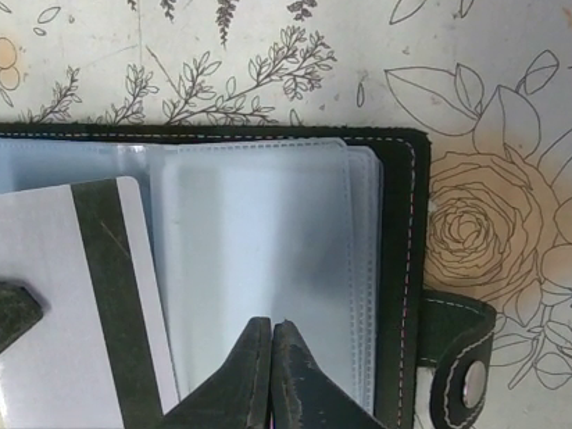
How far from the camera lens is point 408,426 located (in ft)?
0.529

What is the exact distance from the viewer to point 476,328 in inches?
5.95

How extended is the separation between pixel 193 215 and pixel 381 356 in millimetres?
64

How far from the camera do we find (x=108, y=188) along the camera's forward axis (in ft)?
0.557

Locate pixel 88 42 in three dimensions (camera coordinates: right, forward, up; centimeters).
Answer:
(-5.9, 18.3, 5.1)

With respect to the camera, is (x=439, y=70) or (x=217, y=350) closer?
(x=439, y=70)

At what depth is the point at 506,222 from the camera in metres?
0.149

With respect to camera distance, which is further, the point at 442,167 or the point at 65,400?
the point at 65,400

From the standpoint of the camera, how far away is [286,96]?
164 mm

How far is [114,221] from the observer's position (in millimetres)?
171

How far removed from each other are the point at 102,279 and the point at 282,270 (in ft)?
0.177

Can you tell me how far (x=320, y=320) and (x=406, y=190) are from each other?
41mm

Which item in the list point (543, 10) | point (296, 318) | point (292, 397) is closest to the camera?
point (292, 397)

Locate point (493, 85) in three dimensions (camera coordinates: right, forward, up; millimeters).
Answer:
(49, 146, 30)

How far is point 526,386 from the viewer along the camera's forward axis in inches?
6.02

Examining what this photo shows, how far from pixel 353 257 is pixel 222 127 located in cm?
5.2

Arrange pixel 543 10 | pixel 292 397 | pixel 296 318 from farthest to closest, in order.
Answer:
pixel 296 318 → pixel 543 10 → pixel 292 397

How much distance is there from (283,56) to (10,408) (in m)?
0.135

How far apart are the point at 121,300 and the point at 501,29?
0.408ft

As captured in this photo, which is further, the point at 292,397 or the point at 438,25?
the point at 438,25

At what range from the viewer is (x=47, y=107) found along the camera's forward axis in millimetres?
192

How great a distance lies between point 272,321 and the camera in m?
0.166

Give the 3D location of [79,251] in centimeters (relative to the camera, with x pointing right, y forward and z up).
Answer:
(-5.9, 17.1, -1.1)
